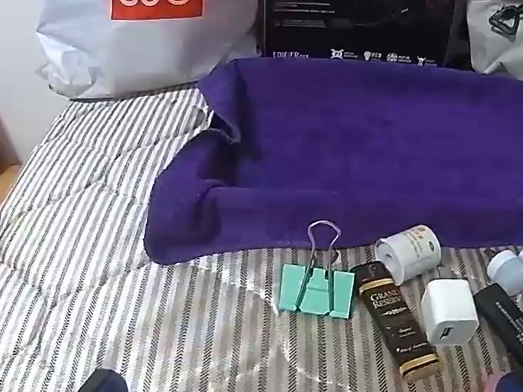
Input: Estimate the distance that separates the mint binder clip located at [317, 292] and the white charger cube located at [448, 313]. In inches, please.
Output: 2.9 inches
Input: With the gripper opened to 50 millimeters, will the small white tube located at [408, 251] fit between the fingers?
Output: yes
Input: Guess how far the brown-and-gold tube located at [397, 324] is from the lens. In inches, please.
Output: 9.3 inches
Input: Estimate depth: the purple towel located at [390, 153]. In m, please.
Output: 0.351 meters
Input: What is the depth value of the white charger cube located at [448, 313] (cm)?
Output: 22.5 centimeters
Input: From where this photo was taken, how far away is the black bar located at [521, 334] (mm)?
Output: 231 millimeters
